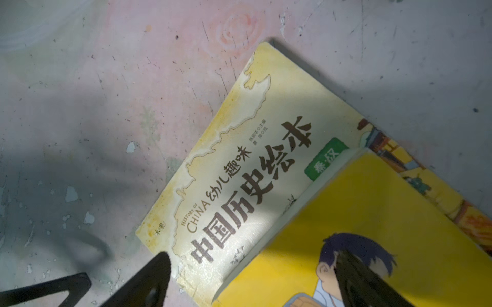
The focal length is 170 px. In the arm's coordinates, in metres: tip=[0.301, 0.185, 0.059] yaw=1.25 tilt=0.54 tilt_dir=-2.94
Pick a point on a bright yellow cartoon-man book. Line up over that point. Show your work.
Bright yellow cartoon-man book: pixel (369, 216)
Where the gripper would land: (263, 229)
Gap right in the image ~ 0.065 m
Gap up in the image ~ 0.020 m
Image right, in the arm's axes = (cos(yaw), sin(yaw)) = (cos(1.25), sin(1.25)) = (0.315, 0.949)
Image up, in the arm's axes = (-sin(yaw), cos(yaw)) = (-0.949, 0.315)
Move = gap right * image right + gap up * image up = 0.065 * (0.315, 0.949) + 0.020 * (-0.949, 0.315) = (0.001, 0.068) m
Goal = tip + move = (0.301, 0.185) + (0.001, 0.068) = (0.302, 0.253) m
Distance to move = sqrt(0.001**2 + 0.068**2) = 0.068 m
Lined up to begin with (within 0.02 m)? 0.068 >= 0.02, so no
